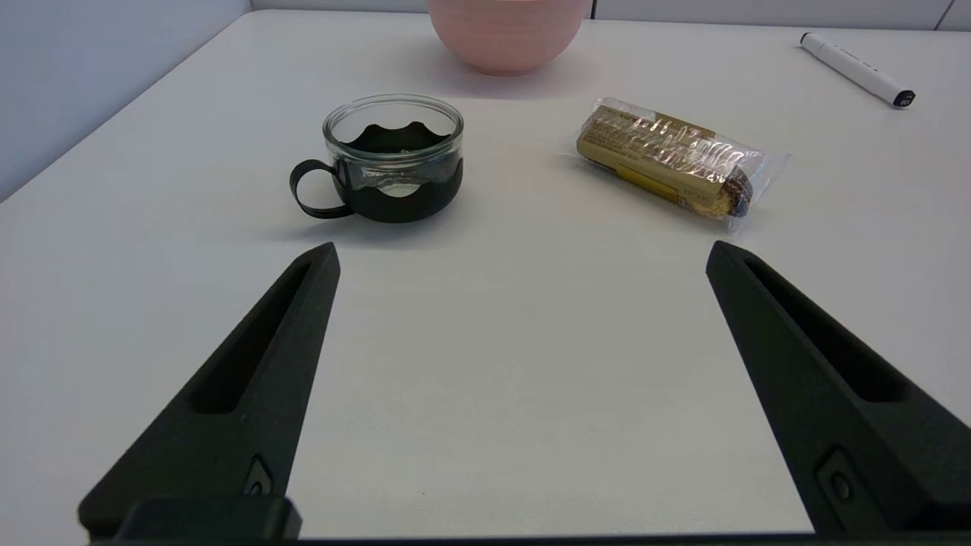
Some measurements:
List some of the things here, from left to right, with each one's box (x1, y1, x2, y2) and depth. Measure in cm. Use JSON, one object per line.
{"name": "glass cup", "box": [290, 94, 464, 223], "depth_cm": 25.3}
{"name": "pink bowl", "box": [427, 0, 590, 75], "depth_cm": 39.0}
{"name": "wrapped snack bar", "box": [577, 98, 784, 233], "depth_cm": 28.1}
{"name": "white marker pen", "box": [800, 33, 916, 108], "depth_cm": 42.9}

